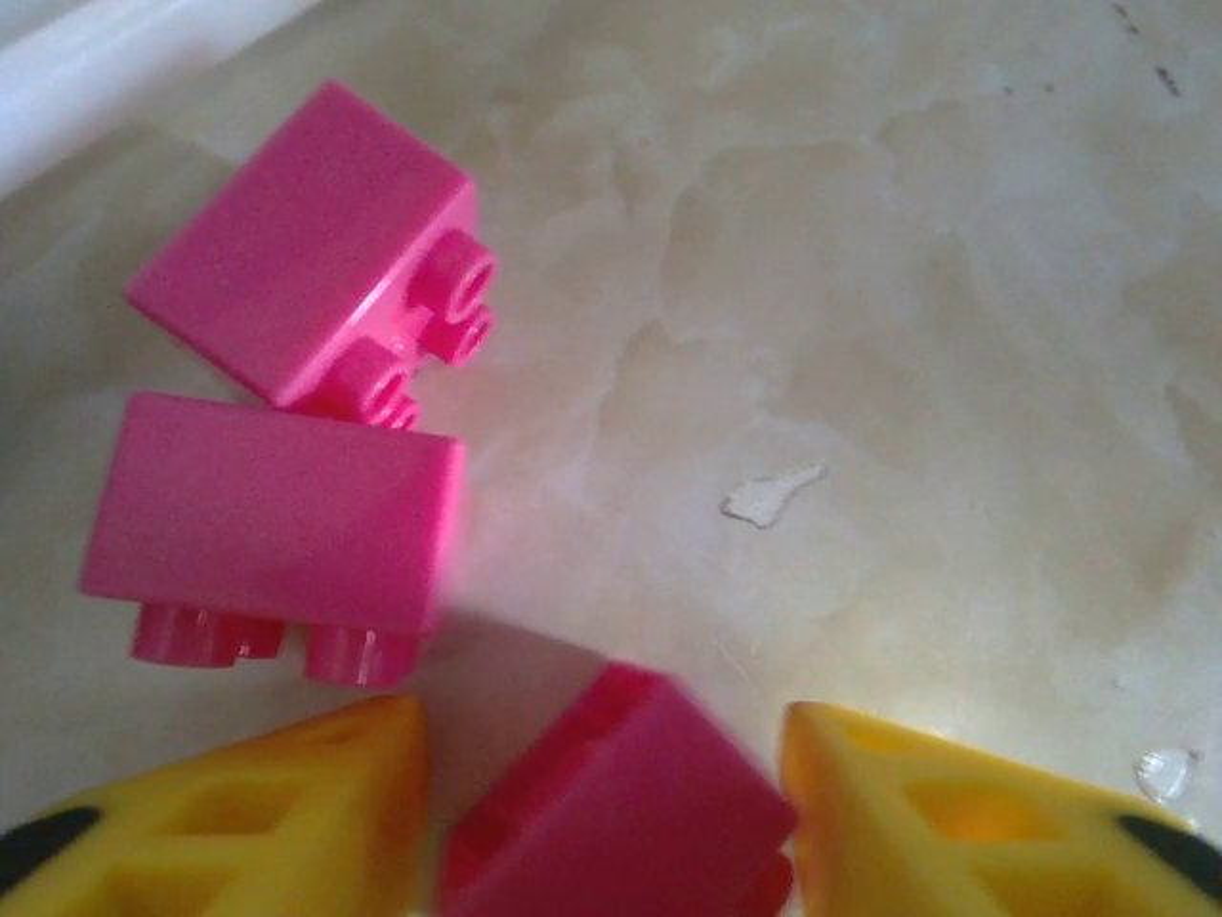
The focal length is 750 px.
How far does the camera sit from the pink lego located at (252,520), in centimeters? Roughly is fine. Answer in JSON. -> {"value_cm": 7}
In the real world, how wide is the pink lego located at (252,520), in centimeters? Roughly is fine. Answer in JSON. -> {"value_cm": 3}
